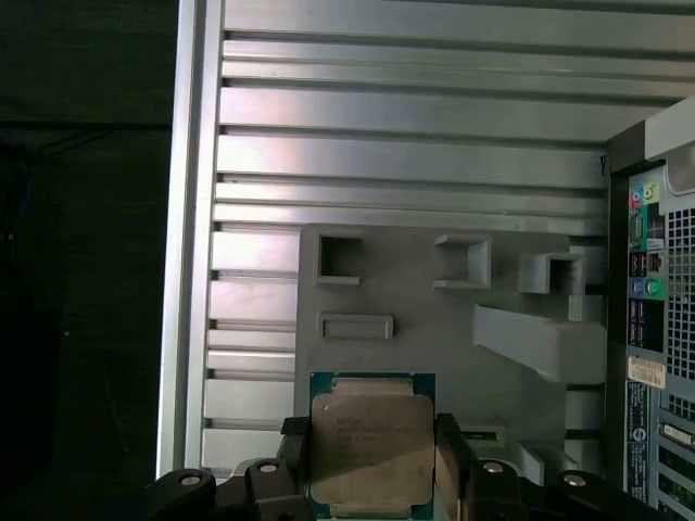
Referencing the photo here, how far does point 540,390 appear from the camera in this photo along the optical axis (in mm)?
346

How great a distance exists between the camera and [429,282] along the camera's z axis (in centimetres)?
34.6

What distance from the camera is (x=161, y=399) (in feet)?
1.14

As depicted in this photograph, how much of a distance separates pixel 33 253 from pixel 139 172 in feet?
1.22

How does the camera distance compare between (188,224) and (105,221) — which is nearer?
(188,224)

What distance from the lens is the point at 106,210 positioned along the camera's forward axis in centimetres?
120.0

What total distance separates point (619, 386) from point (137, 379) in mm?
1179

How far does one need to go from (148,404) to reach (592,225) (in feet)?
3.90

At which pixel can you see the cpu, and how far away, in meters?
(369,429), 0.149 meters

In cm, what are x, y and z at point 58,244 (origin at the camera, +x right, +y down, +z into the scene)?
(-80.4, -5.7, 119.4)

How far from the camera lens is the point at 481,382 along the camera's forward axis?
34.5 cm

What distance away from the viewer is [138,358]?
1184 millimetres

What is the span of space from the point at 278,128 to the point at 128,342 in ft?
3.43

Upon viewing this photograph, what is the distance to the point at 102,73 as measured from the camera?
4.009ft

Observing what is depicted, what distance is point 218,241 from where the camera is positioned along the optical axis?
1.155ft

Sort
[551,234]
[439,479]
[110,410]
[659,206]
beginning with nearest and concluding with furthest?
[439,479] < [659,206] < [551,234] < [110,410]

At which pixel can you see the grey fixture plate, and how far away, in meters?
[434,327], 0.345 meters

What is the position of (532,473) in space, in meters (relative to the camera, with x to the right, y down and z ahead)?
(0.137, 0.153, 0.312)

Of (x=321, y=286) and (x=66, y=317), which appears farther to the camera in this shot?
(x=66, y=317)

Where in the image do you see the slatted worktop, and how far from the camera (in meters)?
(380,130), 0.356 meters
